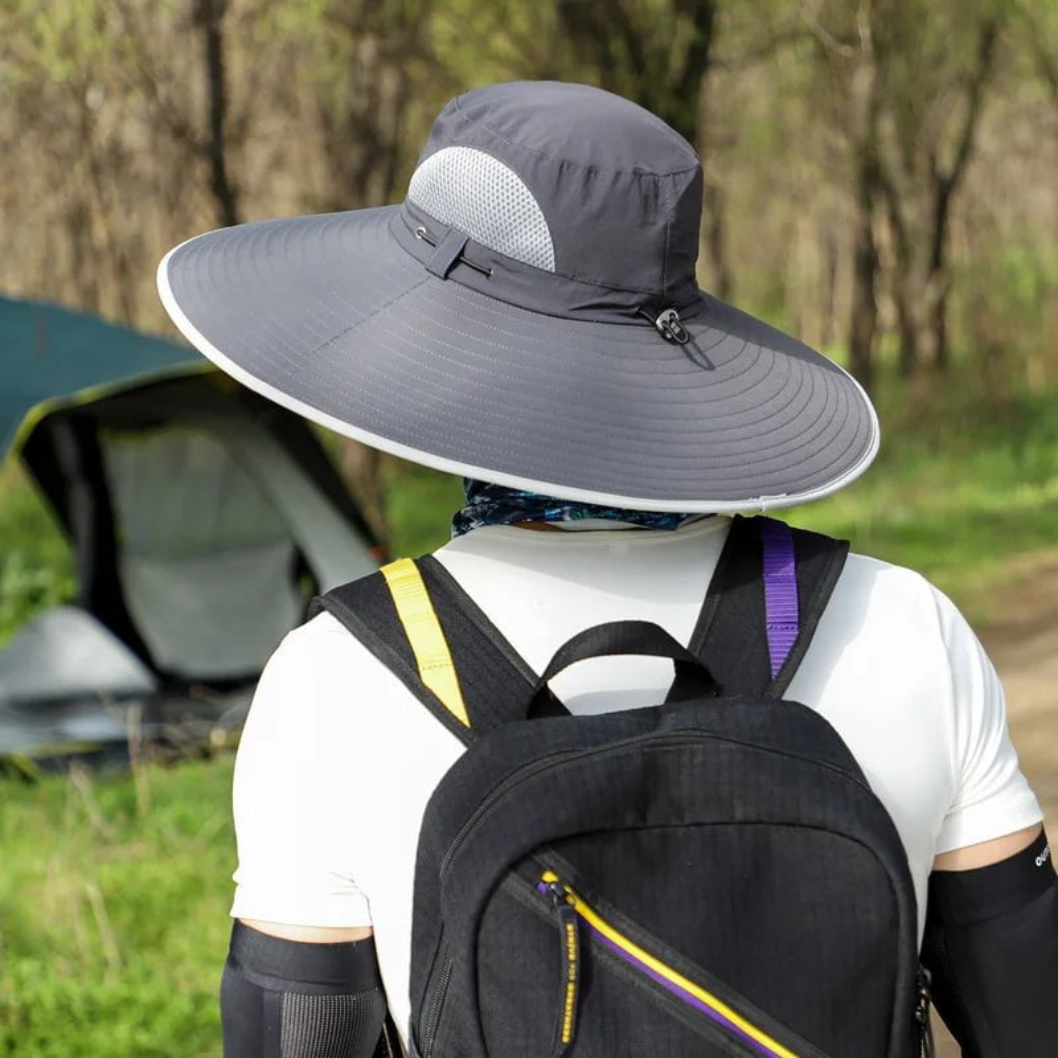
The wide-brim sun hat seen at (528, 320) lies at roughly 1.7 meters from the camera.
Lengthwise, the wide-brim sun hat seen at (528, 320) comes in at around 0.4 meters.
